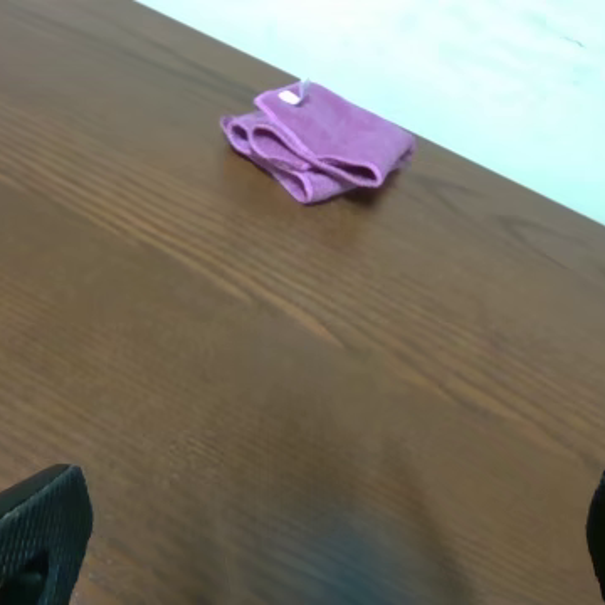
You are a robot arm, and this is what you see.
Prompt: Tell me if the tool tip is pointed at the purple cloth at (x=328, y=148) with no more than 0.02 m of miss. (Y/N)
Response: Y

Prompt: What distance along the pointing axis separates the jaws from the purple cloth at (x=328, y=148)? (Unit: metres) Digits only.
Response: 0.366

